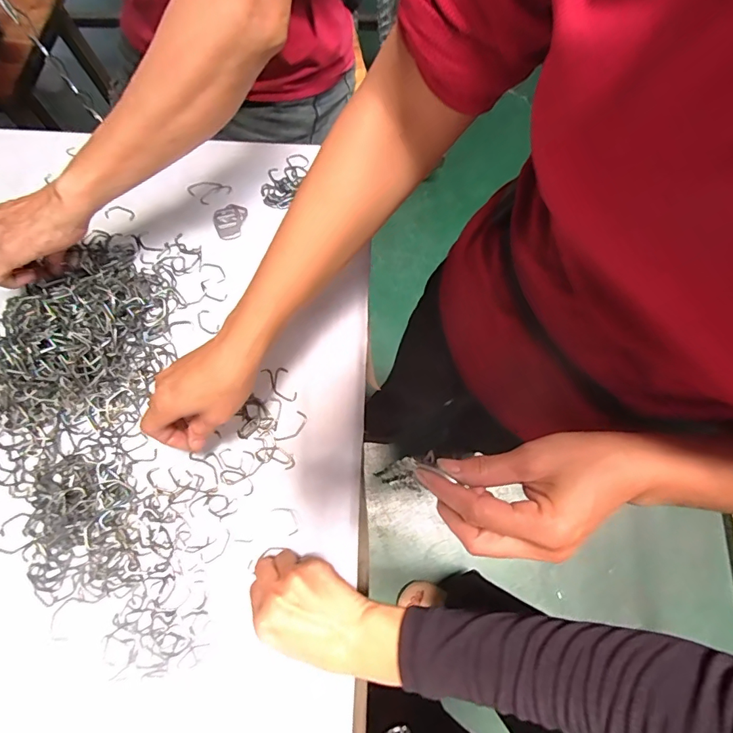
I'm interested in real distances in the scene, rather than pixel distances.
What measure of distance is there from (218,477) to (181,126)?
12.41 inches

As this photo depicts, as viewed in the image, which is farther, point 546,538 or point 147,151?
point 147,151

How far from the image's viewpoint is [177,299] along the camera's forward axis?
0.473 meters

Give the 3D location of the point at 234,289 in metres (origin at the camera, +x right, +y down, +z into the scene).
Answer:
(-0.146, -0.086, 0.481)

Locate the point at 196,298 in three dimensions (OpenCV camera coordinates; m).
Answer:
(-0.186, -0.075, 0.476)

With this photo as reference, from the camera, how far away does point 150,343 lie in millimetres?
457

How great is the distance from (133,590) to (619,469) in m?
0.410

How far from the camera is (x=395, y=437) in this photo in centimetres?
117.5

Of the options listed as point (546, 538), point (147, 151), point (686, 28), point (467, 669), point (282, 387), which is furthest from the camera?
point (282, 387)

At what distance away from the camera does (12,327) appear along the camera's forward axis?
0.422m

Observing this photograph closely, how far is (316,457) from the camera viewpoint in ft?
1.411

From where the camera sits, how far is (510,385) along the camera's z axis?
0.363 metres

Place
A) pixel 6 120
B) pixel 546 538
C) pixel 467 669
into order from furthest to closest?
pixel 6 120
pixel 467 669
pixel 546 538

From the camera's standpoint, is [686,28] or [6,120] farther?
[6,120]

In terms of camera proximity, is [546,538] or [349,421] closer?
[546,538]

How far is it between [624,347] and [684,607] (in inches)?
48.17

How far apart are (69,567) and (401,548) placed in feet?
2.847

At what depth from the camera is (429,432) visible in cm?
113.9

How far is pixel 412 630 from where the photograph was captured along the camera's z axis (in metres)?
0.309

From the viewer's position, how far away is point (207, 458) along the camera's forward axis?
1.400 ft

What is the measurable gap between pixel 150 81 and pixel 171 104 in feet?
0.070

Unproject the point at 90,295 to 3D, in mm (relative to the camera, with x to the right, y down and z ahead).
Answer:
(-276, -71, 435)

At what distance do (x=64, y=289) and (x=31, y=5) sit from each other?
0.784 meters
